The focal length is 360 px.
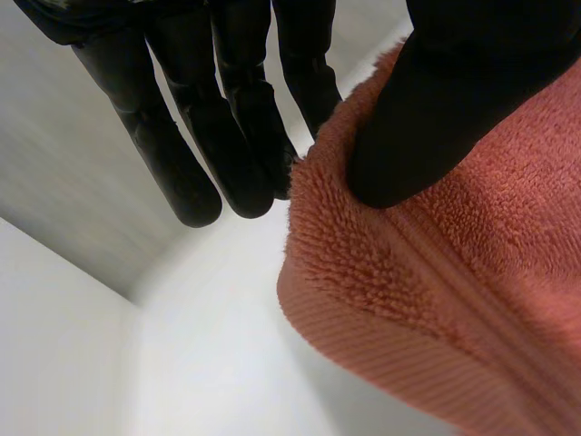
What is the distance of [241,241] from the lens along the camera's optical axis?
20.14 inches

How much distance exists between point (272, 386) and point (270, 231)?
22.0cm

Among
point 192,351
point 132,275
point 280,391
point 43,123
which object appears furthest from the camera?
point 132,275

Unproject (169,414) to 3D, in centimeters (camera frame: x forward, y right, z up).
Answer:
(36.2, -12.5, -19.8)

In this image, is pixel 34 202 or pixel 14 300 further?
pixel 34 202

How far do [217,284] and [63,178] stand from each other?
323 mm

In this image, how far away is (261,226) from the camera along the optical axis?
0.51 meters

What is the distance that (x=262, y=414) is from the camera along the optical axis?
0.30 metres

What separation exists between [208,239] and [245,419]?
1.059ft

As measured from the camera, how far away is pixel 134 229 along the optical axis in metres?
0.64

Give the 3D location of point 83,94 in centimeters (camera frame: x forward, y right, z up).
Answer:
(54.1, -31.7, 19.5)

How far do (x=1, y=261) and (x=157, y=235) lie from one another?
0.23 meters

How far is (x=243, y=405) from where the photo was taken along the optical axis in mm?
315

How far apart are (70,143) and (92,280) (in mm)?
233

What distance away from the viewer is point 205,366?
0.38 metres

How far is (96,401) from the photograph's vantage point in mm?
407

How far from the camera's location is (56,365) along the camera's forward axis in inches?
15.97

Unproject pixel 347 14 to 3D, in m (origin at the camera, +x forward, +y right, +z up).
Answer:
(0.644, 0.102, 0.377)

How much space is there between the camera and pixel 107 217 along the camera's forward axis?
2.009 ft

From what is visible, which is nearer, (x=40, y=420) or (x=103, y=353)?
(x=40, y=420)

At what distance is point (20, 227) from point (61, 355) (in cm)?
26.1

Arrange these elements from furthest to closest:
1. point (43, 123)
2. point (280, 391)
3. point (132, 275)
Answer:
point (132, 275) → point (43, 123) → point (280, 391)

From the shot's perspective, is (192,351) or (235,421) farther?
(192,351)
